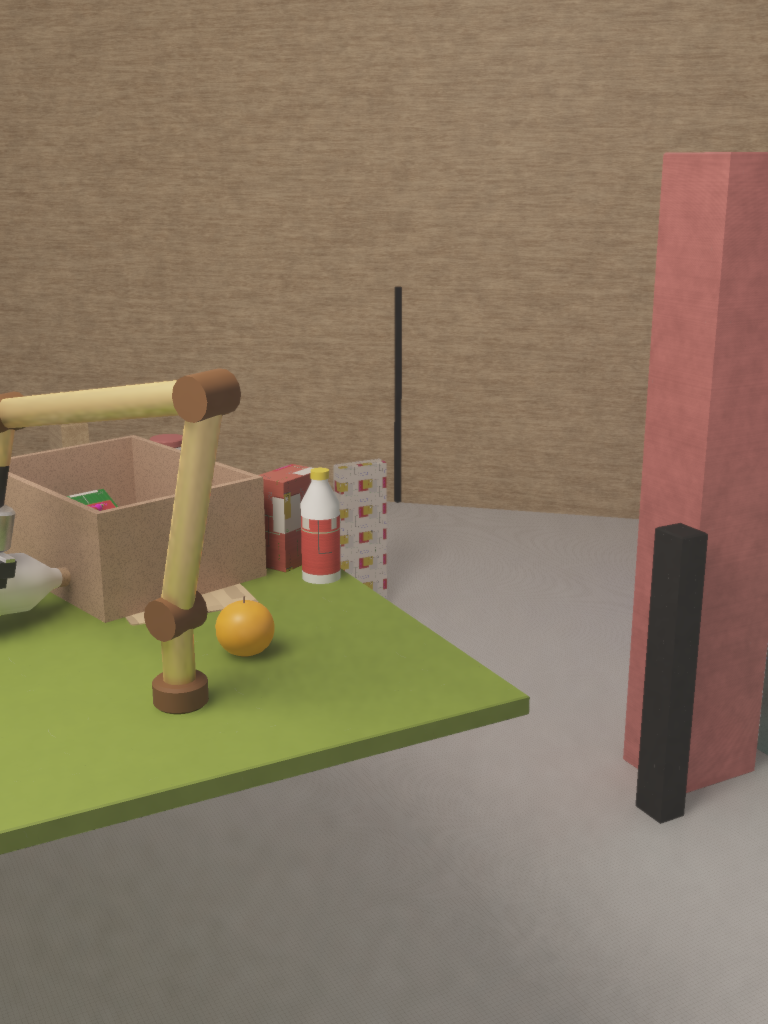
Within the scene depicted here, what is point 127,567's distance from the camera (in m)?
1.734

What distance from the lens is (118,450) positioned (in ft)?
6.975

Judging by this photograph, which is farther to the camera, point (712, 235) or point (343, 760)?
point (712, 235)

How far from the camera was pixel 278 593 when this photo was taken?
72.84 inches

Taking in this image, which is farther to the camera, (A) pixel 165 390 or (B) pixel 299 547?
(B) pixel 299 547

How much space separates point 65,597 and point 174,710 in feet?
1.488

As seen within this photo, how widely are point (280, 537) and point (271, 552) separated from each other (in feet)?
0.121

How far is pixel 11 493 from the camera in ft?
6.188

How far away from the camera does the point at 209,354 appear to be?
5329 millimetres

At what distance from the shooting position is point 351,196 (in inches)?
195.31

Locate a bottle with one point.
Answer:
(320, 531)

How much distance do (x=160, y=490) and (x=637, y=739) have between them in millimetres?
1510

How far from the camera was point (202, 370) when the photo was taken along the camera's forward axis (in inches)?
211.02

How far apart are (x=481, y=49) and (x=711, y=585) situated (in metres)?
2.834

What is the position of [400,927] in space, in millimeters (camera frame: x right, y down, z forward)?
(34, 858, 2388)

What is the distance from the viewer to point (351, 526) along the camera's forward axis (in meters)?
3.915

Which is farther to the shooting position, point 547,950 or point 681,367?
point 681,367

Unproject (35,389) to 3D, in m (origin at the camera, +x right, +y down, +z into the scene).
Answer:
(-1.687, -0.593, 5.601)
